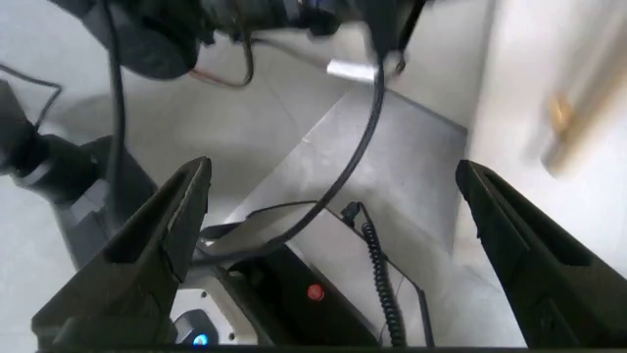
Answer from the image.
(1) Out of pixel 362,302 and pixel 439,39, which one is the farther away?
(A) pixel 439,39
(B) pixel 362,302
Solution: (B)
(2) How far does pixel 288,281 sit from pixel 405,76?
(A) 55.6 centimetres
(B) 35.1 centimetres
(C) 88.1 centimetres
(D) 22.1 centimetres
Solution: (A)
(3) What distance is pixel 280,246 from the camera at?
(A) 84.2 centimetres
(B) 178.1 centimetres
(C) 376.9 centimetres
Solution: (A)
